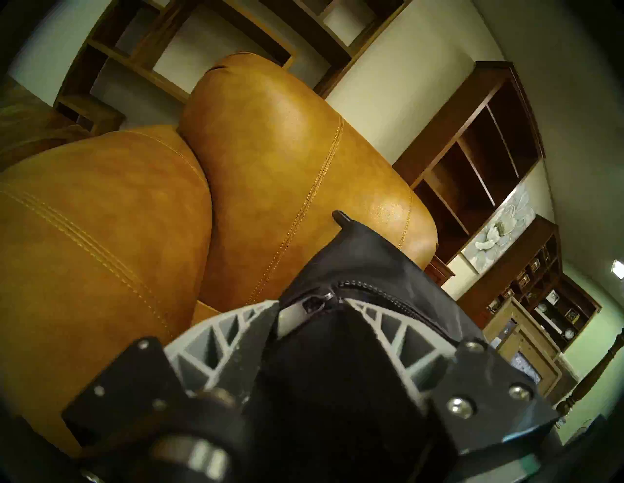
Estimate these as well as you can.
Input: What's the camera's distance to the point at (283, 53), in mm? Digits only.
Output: 1042
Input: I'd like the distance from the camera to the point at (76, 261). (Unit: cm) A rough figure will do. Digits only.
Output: 12
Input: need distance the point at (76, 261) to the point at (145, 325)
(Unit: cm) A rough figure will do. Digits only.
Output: 6
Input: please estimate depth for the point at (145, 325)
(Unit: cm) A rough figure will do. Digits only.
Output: 15
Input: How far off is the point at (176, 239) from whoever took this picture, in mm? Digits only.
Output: 241
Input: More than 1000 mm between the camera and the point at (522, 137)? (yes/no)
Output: Yes.
